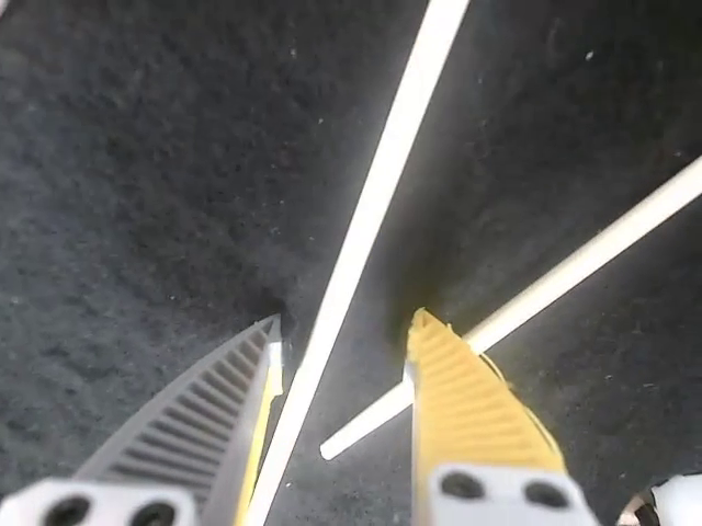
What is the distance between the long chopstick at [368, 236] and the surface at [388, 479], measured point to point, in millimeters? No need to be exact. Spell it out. eighty-four millimetres
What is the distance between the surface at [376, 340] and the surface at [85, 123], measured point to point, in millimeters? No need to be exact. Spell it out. eighty millimetres
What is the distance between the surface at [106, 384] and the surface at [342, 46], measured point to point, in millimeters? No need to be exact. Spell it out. ninety-five millimetres
